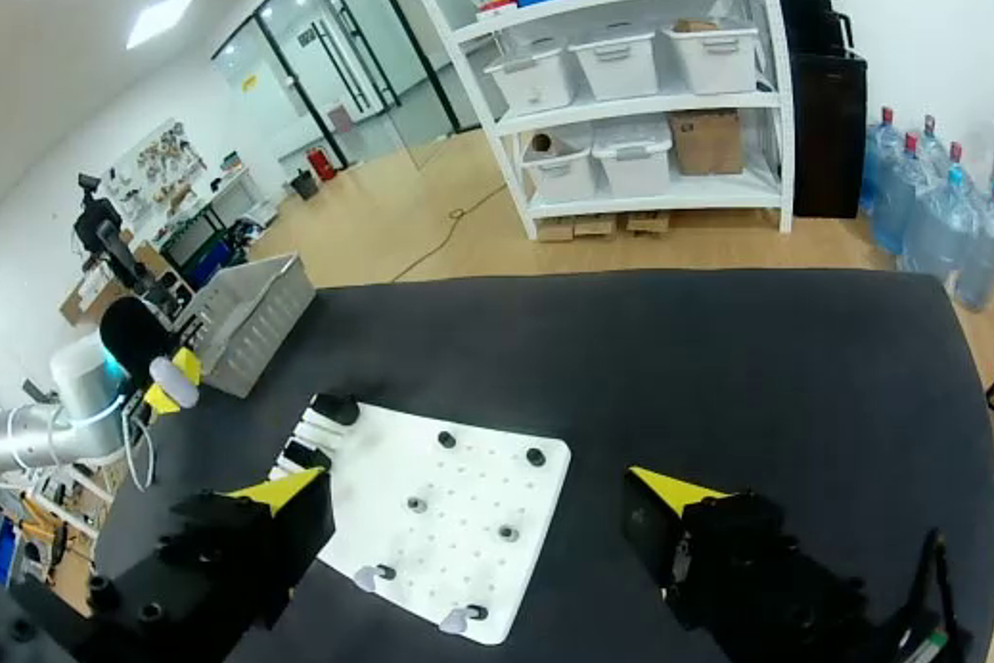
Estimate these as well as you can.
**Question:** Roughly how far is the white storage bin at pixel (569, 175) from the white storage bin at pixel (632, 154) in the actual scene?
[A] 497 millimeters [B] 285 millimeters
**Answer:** B

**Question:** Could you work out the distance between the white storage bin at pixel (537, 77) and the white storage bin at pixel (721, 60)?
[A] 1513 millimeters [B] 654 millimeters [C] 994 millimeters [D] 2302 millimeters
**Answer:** B

